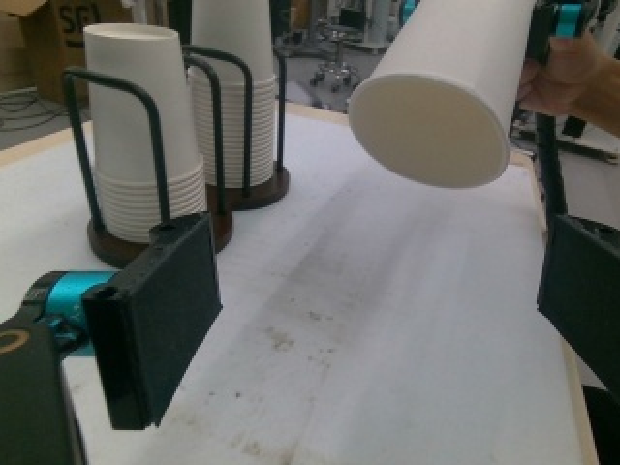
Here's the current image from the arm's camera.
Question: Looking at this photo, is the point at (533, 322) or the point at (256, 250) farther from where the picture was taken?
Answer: point at (256, 250)

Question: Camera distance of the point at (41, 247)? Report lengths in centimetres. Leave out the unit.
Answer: 32.0

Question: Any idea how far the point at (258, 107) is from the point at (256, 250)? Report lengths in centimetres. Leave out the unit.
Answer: 12.3

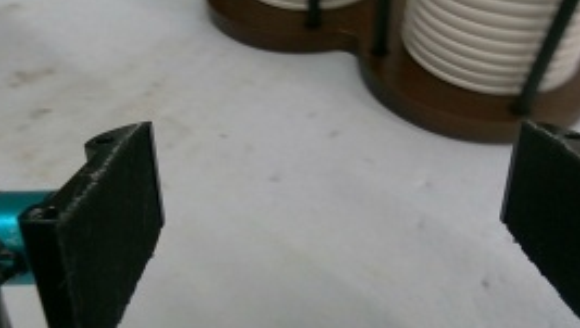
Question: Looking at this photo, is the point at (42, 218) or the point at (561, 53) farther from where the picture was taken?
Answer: point at (561, 53)

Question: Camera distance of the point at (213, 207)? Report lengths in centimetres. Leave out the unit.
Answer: 16.8

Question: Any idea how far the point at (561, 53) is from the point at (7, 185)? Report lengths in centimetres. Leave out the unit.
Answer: 21.5

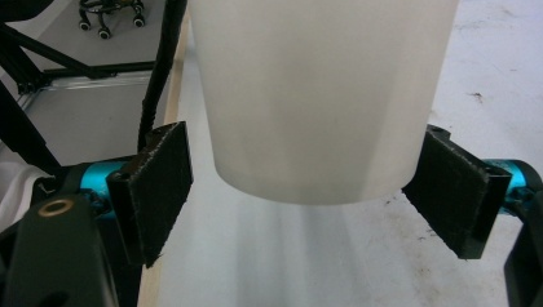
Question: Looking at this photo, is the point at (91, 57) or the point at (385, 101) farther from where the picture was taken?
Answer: point at (91, 57)

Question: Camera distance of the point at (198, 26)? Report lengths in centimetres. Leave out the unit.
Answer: 7.2

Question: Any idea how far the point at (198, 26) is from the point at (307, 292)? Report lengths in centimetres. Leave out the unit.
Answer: 13.7

